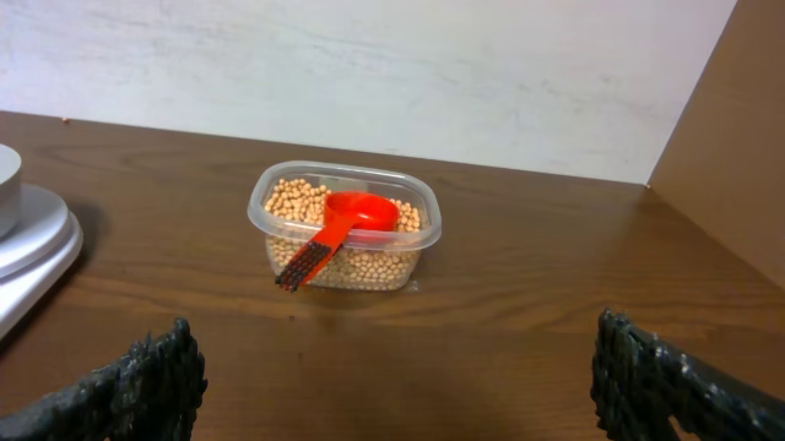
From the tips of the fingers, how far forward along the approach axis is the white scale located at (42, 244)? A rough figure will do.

0.18 m

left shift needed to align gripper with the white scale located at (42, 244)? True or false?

True

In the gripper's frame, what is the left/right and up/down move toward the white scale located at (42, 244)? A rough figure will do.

Left by 0.25 m; down by 0.07 m

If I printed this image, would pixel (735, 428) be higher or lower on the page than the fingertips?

Lower

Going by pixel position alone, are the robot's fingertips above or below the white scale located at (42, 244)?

Below

